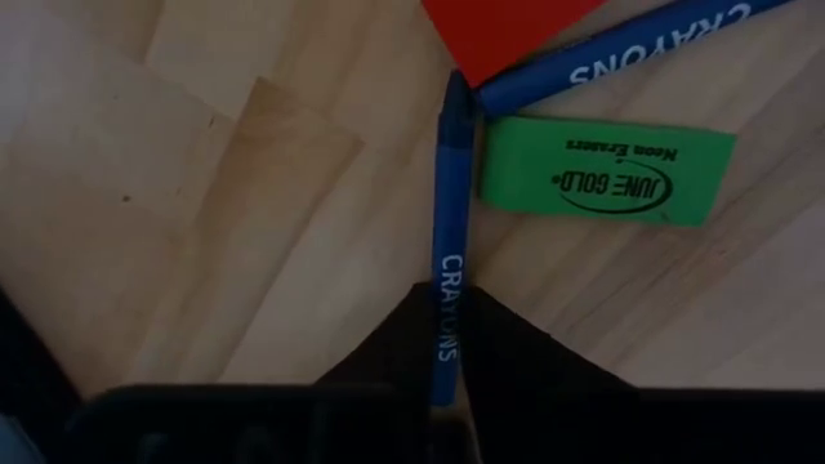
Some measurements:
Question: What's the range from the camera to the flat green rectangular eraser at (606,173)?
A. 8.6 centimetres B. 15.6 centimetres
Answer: A

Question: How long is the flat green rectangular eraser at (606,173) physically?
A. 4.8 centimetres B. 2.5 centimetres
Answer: A

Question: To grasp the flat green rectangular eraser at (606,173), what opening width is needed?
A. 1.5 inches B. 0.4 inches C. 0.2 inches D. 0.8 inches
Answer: D

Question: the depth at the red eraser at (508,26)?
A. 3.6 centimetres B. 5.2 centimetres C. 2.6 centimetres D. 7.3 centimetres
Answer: D

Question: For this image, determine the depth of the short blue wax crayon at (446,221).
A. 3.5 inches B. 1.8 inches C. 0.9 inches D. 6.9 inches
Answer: A

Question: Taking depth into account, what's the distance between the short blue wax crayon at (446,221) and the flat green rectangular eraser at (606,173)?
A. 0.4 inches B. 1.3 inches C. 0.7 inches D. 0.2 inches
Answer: B

